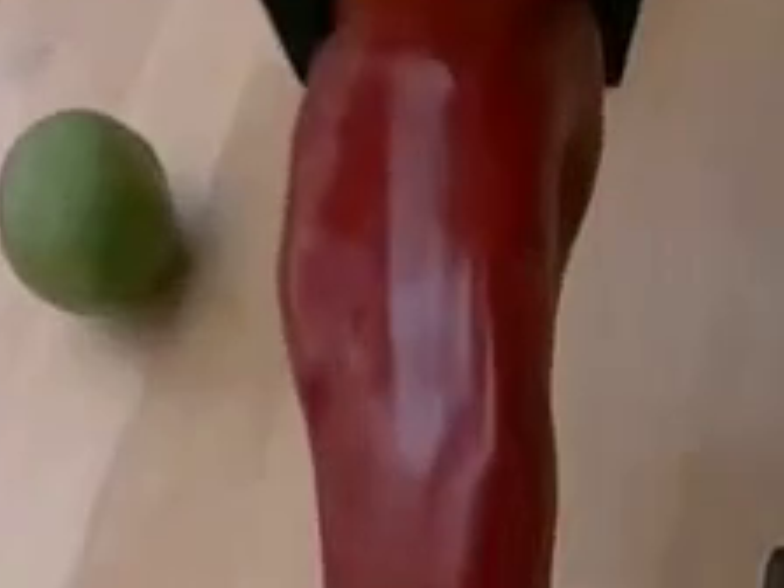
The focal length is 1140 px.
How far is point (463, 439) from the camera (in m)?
0.099
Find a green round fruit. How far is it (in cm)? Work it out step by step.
Pixel: (85, 211)
Edge pixels: (55, 113), (111, 312)
Span in pixels = √((111 - 55)² + (312 - 113)²) = 207 px
Actual span ≈ 5.6 cm
Depth = focal length · actual span / span in pixels = 1140 · 5.6 / 207 = 30.8 cm
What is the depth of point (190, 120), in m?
0.342
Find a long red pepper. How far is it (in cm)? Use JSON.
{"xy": [449, 113], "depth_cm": 11.5}
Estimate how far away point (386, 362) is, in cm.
10.7
